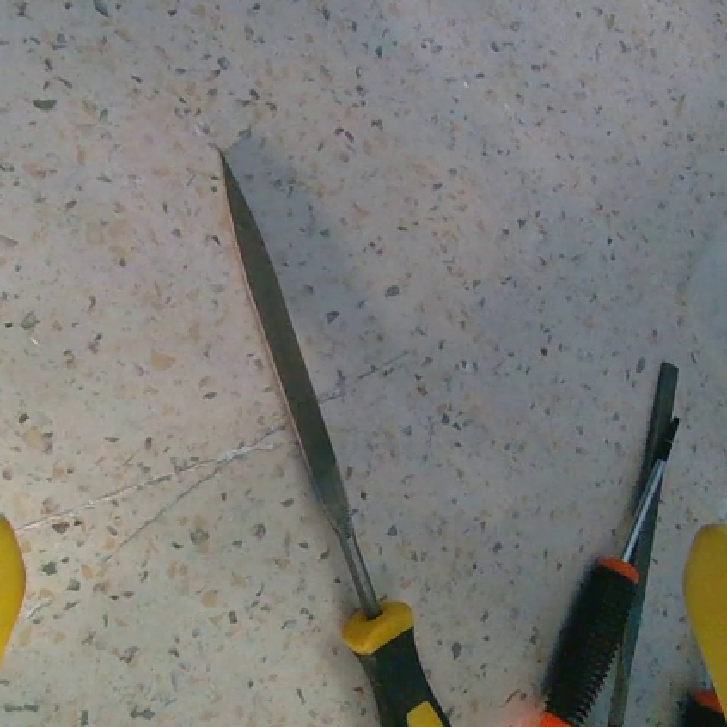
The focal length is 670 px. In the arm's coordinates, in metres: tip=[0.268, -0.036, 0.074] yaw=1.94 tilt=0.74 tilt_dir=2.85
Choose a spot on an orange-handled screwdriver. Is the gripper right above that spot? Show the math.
Orange-handled screwdriver: at (592, 636)
Spot straight below the gripper: (212, 488)
Offset right in the image: about 0.107 m
Offset up in the image: about -0.049 m
Image right, in the arm's axes = (cos(yaw), sin(yaw)) = (cos(1.94), sin(1.94)) = (-0.361, 0.933)
Image up, in the arm's axes = (-sin(yaw), cos(yaw)) = (-0.933, -0.361)
Move = offset right * image right + offset up * image up = 0.107 * (-0.361, 0.933) + (-0.049) * (-0.933, -0.361) = (0.007, 0.118) m
Target = tip + move = (0.268, -0.036) + (0.007, 0.118) = (0.275, 0.082) m
Length of the move = sqrt(0.007^2 + 0.118^2) = 0.118 m
Lined up (within 0.02 m)? 0.118 >= 0.02, so no
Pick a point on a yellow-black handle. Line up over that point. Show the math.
Yellow-black handle: at (382, 640)
Spot straight below the gripper: (212, 488)
Offset right in the image: about 0.038 m
Offset up in the image: about -0.036 m
Image right, in the arm's axes = (cos(yaw), sin(yaw)) = (cos(1.94), sin(1.94)) = (-0.361, 0.933)
Image up, in the arm's axes = (-sin(yaw), cos(yaw)) = (-0.933, -0.361)
Move = offset right * image right + offset up * image up = 0.038 * (-0.361, 0.933) + (-0.036) * (-0.933, -0.361) = (0.020, 0.048) m
Target = tip + move = (0.268, -0.036) + (0.020, 0.048) = (0.288, 0.012) m
Length of the move = sqrt(0.020^2 + 0.048^2) = 0.052 m
Lined up to begin with (within 0.02 m)? 0.052 >= 0.02, so no
